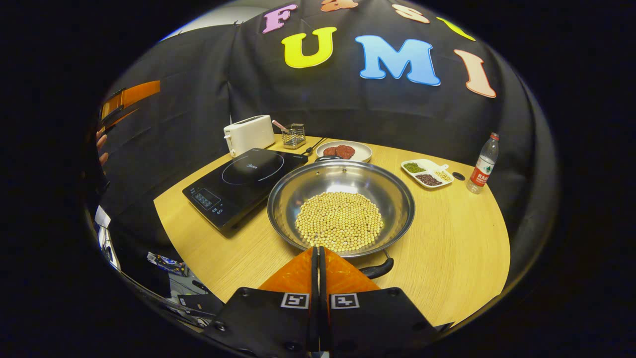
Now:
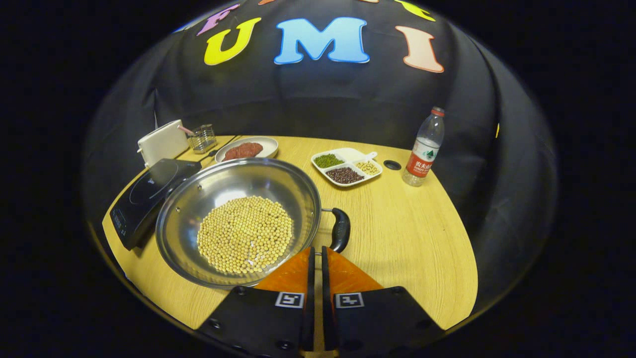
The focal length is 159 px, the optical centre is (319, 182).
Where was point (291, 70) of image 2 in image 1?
[375, 85]
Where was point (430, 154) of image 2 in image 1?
[488, 169]
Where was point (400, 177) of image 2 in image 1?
[465, 186]
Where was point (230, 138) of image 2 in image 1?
[318, 139]
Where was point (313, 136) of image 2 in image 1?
[393, 146]
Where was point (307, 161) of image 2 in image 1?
[397, 167]
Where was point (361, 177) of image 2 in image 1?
[440, 182]
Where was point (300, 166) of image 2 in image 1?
[392, 171]
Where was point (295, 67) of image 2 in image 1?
[378, 83]
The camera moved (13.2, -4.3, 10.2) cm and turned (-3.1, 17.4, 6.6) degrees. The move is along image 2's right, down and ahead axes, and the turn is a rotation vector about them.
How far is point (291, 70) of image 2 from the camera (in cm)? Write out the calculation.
Match in image 1: (375, 85)
Lens distortion: too large to triangulate
Depth by eye ≈ 46.3 cm
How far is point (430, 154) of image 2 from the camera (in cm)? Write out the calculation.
Match in image 1: (488, 169)
Lens distortion: too large to triangulate
Depth by eye ≈ 30.2 cm
